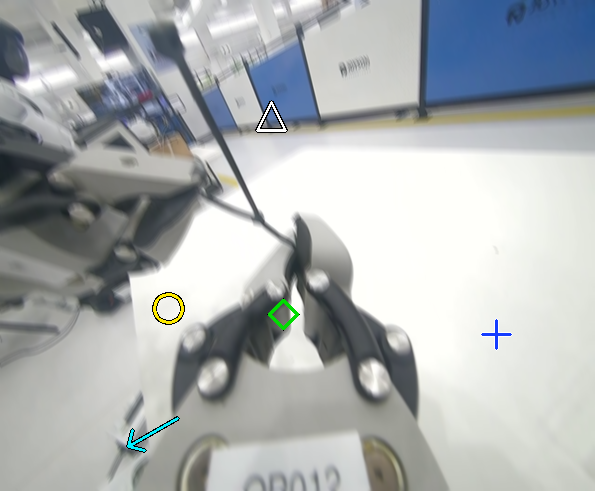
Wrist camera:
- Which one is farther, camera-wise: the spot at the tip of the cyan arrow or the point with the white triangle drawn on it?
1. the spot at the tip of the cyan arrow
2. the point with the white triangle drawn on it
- 2. the point with the white triangle drawn on it
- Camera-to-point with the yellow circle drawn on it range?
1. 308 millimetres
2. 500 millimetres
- 1. 308 millimetres
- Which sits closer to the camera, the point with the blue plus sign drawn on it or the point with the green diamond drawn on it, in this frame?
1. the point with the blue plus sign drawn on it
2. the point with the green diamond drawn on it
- 2. the point with the green diamond drawn on it
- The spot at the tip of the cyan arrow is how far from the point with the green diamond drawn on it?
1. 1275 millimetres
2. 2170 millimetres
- 1. 1275 millimetres
